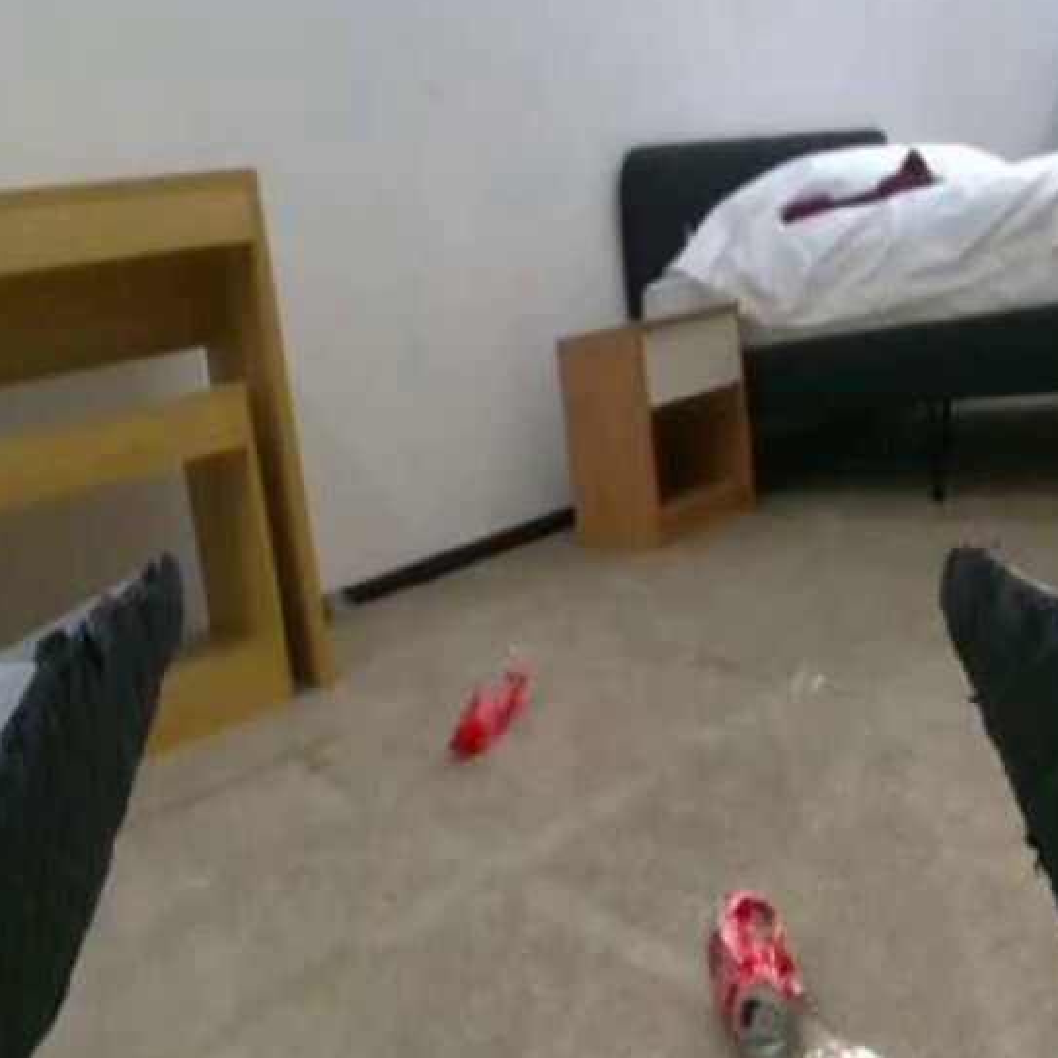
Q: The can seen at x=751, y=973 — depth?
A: 78.6 cm
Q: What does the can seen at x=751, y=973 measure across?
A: 7.1 cm
